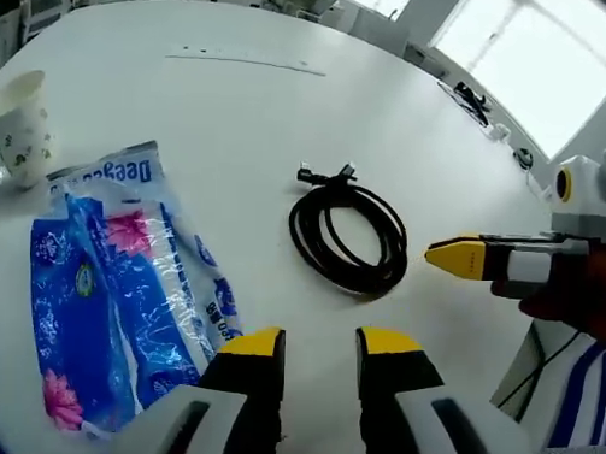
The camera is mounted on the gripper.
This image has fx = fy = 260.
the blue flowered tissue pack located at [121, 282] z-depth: 11.0 centimetres
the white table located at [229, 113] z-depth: 25.1 centimetres
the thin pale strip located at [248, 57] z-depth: 35.5 centimetres
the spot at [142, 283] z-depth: 11.9 centimetres
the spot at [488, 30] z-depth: 137.2 centimetres
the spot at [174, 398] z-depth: 5.4 centimetres
